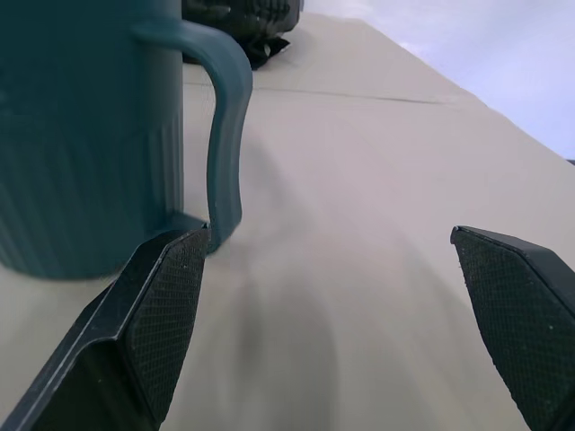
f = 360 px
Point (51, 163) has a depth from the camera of 97 millimetres.
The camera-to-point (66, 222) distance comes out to 113 millimetres.
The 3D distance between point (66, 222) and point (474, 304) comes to 123 millimetres.
